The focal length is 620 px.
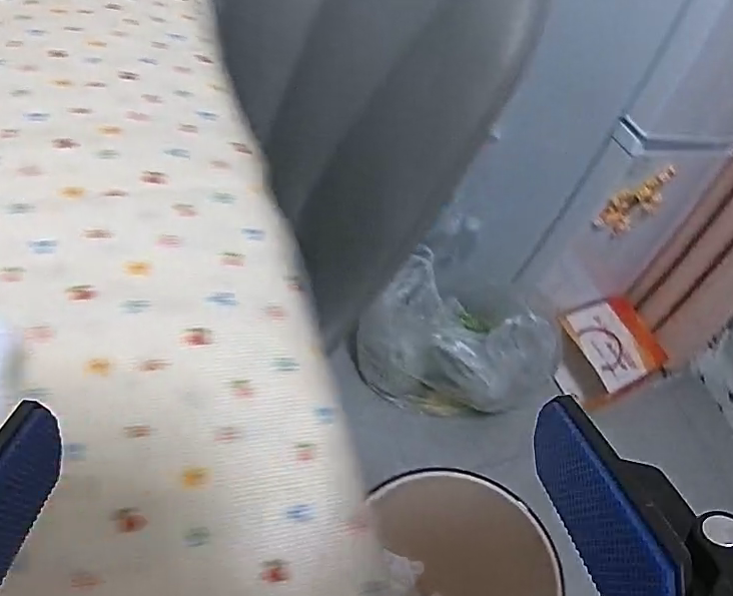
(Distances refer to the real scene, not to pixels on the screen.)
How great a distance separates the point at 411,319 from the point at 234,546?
2.900 feet

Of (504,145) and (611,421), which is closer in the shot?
(504,145)

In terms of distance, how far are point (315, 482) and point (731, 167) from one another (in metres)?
1.30

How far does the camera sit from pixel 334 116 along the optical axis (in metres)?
0.62

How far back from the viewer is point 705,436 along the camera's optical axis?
1396 mm

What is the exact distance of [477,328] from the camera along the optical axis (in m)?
1.07

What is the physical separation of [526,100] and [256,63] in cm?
60.7

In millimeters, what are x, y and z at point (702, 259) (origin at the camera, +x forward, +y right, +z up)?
(1264, 776, 68)

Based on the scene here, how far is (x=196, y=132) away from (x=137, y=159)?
39 millimetres

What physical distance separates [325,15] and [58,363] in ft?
1.72

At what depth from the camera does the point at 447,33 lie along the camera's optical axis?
509mm

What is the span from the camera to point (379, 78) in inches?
22.70

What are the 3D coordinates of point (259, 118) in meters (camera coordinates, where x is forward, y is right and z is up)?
(0.683, -0.122, 0.207)

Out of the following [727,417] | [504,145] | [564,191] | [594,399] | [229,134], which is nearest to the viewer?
[229,134]

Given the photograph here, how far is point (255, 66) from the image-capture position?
652mm

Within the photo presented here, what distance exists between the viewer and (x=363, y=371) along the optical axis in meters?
1.14

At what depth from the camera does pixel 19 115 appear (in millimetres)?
254

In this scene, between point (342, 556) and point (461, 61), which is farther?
point (461, 61)

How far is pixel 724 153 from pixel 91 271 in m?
1.28

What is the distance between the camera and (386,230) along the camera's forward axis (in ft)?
1.85

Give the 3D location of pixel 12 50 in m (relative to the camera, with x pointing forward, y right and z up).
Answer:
(0.284, -0.197, 0.137)

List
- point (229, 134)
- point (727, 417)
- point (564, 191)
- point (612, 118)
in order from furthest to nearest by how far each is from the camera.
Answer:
1. point (727, 417)
2. point (564, 191)
3. point (612, 118)
4. point (229, 134)

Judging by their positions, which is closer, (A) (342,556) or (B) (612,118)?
(A) (342,556)
